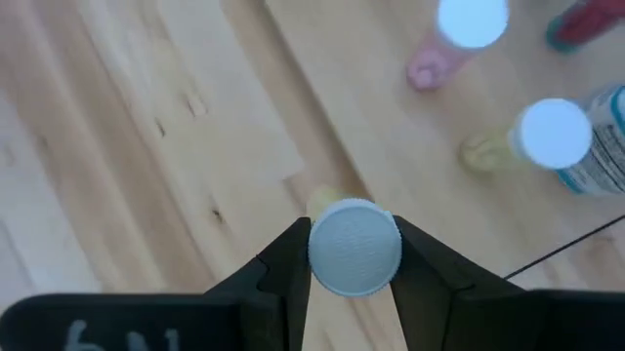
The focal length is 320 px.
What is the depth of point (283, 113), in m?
0.231
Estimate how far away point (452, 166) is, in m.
0.178
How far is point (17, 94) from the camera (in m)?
0.242
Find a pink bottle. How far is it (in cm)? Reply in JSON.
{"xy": [470, 25], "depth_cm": 11.9}
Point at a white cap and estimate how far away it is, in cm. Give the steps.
Location: (354, 242)
Endpoints: (354, 199), (354, 295)
Span in the image = 295 - 199 = 96 px
Actual span ≈ 2.6 cm
Distance = focal length · actual span / span in the image = 320 · 2.6 / 96 = 8.7 cm
